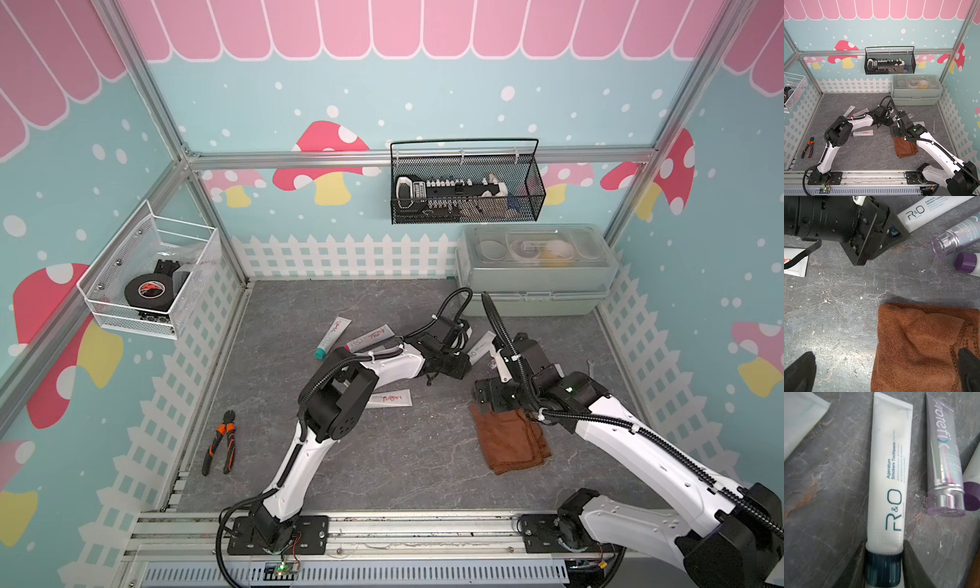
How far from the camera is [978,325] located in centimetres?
21.1

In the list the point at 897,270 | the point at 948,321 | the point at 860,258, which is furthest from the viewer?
the point at 897,270

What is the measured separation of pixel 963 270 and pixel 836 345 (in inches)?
9.18

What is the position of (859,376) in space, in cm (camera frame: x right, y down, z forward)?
(-3.7, 12.5, 24.9)

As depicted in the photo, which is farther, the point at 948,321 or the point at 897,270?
the point at 897,270

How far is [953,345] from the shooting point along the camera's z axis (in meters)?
0.202

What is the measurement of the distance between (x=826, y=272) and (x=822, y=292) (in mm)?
36

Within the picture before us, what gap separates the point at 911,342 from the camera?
21.7 centimetres

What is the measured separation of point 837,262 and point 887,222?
0.427 ft

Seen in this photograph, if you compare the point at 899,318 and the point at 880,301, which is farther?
the point at 880,301

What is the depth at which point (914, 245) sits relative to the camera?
0.246m

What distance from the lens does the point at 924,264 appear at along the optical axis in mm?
243

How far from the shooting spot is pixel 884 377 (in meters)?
0.207

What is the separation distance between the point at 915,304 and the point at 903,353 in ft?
0.253

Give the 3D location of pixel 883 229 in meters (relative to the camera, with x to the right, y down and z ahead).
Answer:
(0.002, -0.074, 0.172)

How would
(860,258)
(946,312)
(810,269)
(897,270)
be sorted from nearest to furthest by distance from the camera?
1. (860,258)
2. (946,312)
3. (897,270)
4. (810,269)

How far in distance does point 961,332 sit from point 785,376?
0.187 m

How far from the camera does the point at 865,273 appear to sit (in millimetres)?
256

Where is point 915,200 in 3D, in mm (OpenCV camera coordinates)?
(61, -157, 249)

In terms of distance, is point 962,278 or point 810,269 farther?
point 810,269

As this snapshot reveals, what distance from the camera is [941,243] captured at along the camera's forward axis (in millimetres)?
209

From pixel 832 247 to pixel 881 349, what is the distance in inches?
7.32

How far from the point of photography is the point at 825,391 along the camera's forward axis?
0.838 feet
